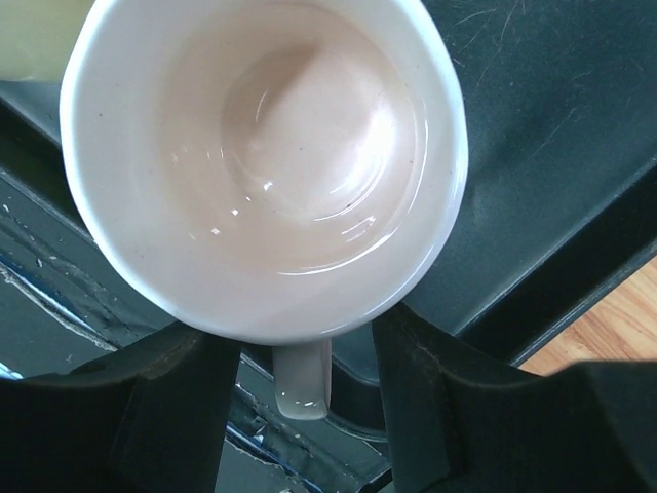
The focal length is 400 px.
If you stretched a string from the point at (642, 194) straight to the point at (371, 461), how long would it be?
0.185 m
How far into the scene is the point at (177, 384), counting from the camera?
0.078 m
Next, the distance between the point at (502, 333) and the point at (446, 91).
0.127 m
Quick one: the point at (502, 333) or the point at (371, 461), which is farther out from the camera?
the point at (371, 461)
